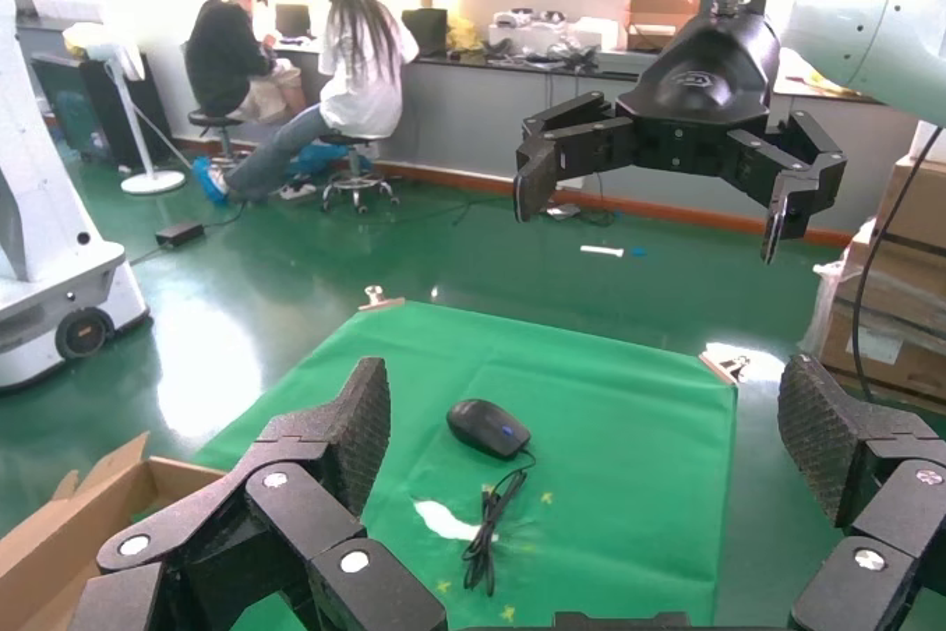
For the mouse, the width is 5.8 centimetres.
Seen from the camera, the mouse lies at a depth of 70.3 centimetres.
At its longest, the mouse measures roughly 9.8 centimetres.
